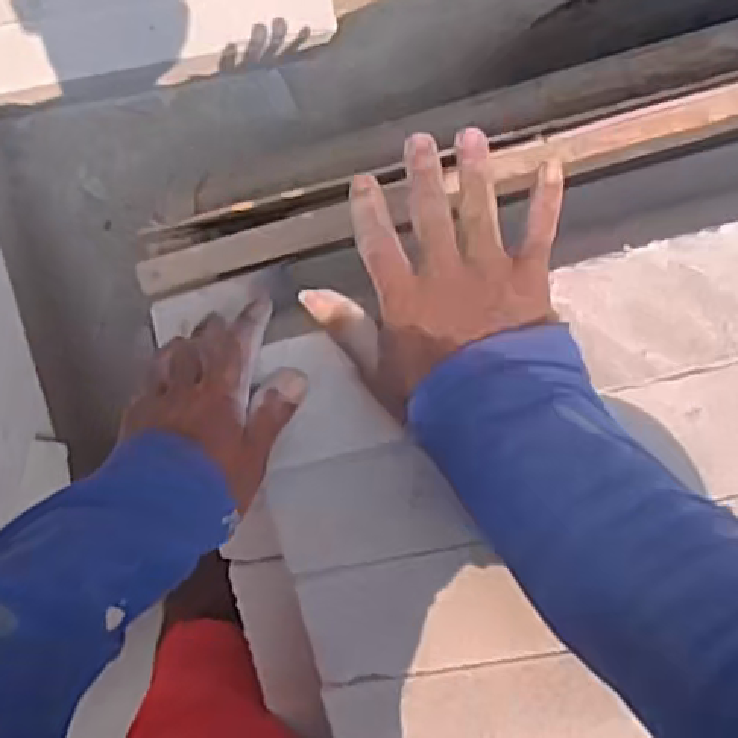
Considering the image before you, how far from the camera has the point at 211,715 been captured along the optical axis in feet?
2.345

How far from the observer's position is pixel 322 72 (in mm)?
1239

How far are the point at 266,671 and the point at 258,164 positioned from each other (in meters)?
0.781

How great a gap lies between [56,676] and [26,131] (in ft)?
2.871

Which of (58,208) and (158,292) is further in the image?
(58,208)

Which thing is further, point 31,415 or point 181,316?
point 31,415

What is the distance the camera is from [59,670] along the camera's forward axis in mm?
403

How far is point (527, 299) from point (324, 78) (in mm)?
863

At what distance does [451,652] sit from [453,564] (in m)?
0.055

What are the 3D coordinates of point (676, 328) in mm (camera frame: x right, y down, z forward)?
(165, -23, 499)

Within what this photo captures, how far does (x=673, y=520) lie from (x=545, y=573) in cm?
6.2

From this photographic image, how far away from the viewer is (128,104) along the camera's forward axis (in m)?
1.160

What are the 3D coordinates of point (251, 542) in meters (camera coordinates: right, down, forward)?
(-0.086, 0.124, 0.683)

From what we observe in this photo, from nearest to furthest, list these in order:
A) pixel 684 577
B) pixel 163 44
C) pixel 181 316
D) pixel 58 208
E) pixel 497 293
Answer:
pixel 684 577
pixel 497 293
pixel 181 316
pixel 163 44
pixel 58 208

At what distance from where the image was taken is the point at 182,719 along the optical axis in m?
0.719

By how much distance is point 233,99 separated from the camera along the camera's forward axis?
3.989 ft

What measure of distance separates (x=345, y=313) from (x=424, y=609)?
198mm

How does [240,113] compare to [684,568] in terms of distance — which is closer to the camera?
[684,568]

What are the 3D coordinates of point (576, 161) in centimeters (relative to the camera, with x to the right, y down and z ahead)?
(14.0, -14.1, 61.5)

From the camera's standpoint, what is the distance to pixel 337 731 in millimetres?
609

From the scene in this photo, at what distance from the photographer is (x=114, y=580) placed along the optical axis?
428mm

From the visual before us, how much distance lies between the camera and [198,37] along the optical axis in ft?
3.296

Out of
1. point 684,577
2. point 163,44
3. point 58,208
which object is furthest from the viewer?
point 58,208
